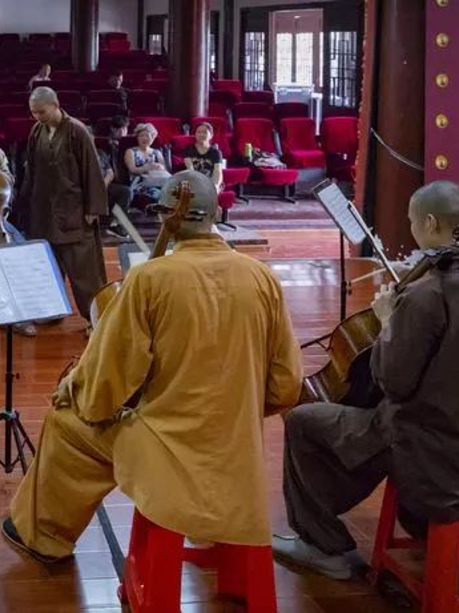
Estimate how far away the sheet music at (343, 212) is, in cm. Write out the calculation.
Opposite edges: (320, 182), (363, 241)
Real size ≈ 30.6 cm
Apparent size = √((363 - 320)² + (241 - 182)²) = 73 px
Focal length ≈ 1270 px
Distance = focal length × real size / apparent size = 1270 × 30.6 / 73 = 532.4 cm
